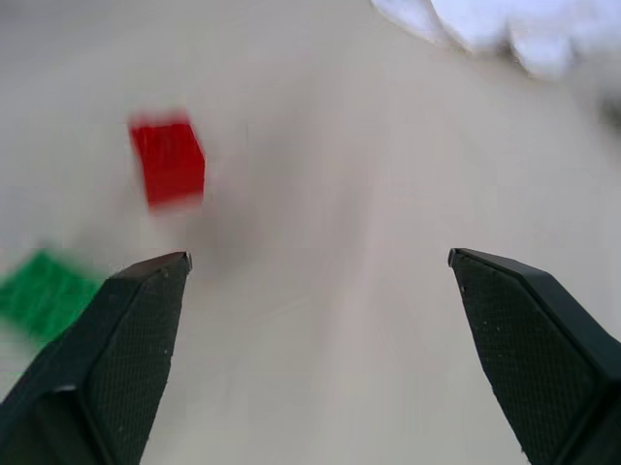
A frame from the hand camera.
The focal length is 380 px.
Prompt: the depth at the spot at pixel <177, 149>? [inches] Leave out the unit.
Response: 7.9

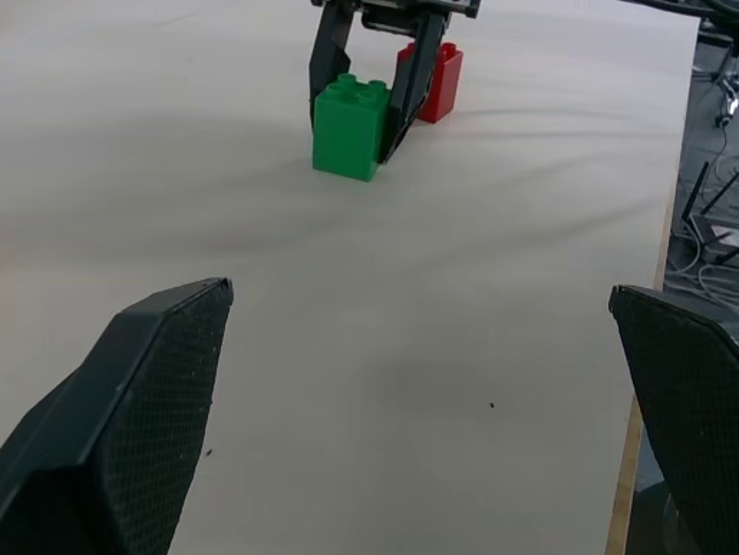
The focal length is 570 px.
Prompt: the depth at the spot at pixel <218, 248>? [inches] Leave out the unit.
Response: 9.1

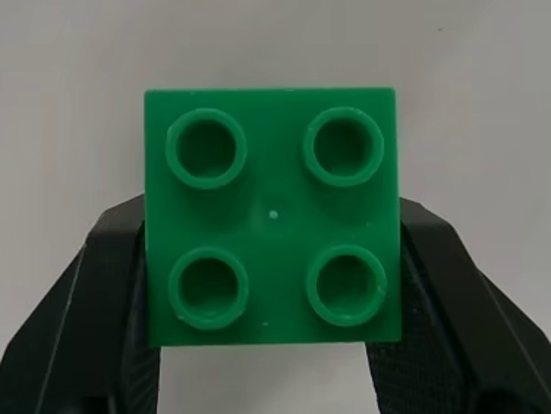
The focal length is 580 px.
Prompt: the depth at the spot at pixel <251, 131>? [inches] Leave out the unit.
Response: 2.9

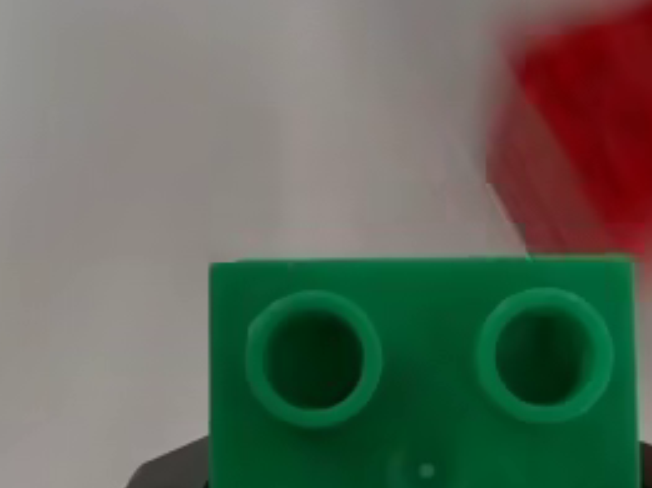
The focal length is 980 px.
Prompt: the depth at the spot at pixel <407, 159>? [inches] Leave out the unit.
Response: 6.7

